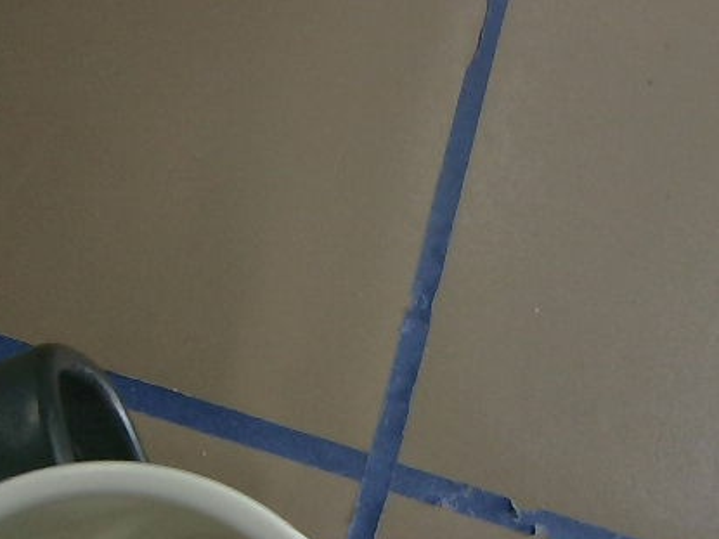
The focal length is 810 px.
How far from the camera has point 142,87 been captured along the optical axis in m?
0.279

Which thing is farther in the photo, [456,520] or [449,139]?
[449,139]

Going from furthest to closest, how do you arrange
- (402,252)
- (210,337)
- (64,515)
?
1. (402,252)
2. (210,337)
3. (64,515)

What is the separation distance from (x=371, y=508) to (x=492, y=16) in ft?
0.643

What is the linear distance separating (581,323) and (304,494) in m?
0.121

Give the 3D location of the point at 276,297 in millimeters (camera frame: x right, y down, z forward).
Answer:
(-28, 9, 275)

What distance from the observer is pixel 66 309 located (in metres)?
0.255

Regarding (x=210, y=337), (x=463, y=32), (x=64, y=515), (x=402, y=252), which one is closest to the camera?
(x=64, y=515)

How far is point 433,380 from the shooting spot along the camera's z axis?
0.283 meters

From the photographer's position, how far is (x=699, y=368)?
313mm

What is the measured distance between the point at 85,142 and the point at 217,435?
0.108 m

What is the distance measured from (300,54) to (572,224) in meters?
0.122

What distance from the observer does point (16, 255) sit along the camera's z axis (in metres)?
0.254

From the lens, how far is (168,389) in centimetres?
25.8

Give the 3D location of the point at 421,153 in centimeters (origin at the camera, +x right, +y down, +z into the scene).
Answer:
(2.3, -4.4, 30.2)

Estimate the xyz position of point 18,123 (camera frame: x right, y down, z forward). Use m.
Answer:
(-0.114, -0.049, 0.264)

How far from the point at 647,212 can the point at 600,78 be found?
5.8 cm

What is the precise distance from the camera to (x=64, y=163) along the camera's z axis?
265mm

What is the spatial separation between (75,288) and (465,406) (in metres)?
0.138

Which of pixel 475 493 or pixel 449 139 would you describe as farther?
pixel 449 139

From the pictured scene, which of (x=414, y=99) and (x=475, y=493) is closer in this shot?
(x=475, y=493)

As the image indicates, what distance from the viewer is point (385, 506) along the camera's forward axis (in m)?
0.268

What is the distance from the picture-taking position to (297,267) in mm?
279
